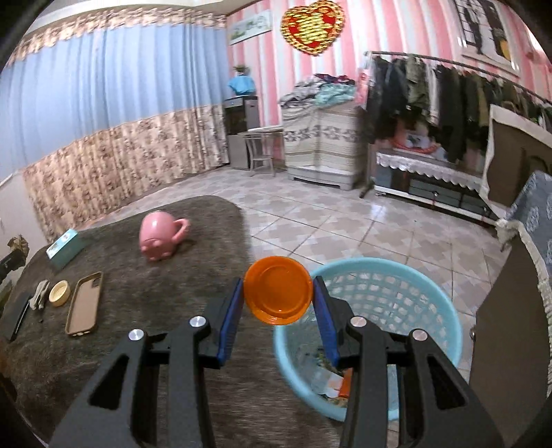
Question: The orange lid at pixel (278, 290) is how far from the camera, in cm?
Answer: Depth: 12.0 cm.

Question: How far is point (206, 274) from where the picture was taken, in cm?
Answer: Around 30.6 cm.

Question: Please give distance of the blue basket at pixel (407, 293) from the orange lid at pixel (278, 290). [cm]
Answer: 28.4 cm or so.

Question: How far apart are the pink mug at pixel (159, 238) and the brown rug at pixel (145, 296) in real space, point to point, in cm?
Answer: roughly 10.6 cm

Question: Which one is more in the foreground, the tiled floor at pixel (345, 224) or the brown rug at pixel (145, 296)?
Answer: Should be the brown rug.

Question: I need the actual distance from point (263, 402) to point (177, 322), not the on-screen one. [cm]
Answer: I'd say 14.6 cm.

